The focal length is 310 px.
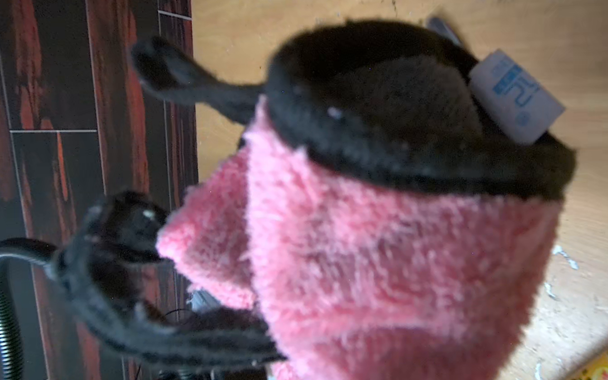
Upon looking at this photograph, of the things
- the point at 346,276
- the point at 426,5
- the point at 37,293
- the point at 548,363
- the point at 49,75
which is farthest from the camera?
the point at 37,293

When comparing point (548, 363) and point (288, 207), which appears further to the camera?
point (548, 363)

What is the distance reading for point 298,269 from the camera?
2.17 inches

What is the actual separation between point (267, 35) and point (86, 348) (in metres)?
0.734

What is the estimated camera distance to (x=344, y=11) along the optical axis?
28.8 centimetres

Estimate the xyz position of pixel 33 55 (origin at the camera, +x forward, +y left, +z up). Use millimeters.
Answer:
(601, 451, 218)

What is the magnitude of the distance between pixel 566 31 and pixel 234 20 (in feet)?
1.492

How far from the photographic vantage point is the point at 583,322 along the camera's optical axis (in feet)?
0.512

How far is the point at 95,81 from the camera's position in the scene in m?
0.655

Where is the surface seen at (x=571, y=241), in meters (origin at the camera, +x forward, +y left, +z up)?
(0.156, -0.157, -0.029)

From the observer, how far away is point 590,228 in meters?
0.147

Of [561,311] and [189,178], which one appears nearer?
[561,311]

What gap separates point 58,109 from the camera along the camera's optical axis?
63.6cm

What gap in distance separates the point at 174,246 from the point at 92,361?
0.887 meters

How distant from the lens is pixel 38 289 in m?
0.689

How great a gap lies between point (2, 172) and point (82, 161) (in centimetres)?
10.3

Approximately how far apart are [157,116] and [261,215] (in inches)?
29.64

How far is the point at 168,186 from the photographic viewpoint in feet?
2.548

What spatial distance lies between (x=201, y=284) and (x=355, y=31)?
61 mm

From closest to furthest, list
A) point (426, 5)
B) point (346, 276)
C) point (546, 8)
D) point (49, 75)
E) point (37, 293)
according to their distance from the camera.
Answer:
point (346, 276) → point (546, 8) → point (426, 5) → point (49, 75) → point (37, 293)

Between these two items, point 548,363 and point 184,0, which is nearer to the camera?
point 548,363

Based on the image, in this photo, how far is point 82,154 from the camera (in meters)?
0.674

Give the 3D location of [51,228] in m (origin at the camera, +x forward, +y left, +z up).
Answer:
(0.676, 0.463, -0.064)
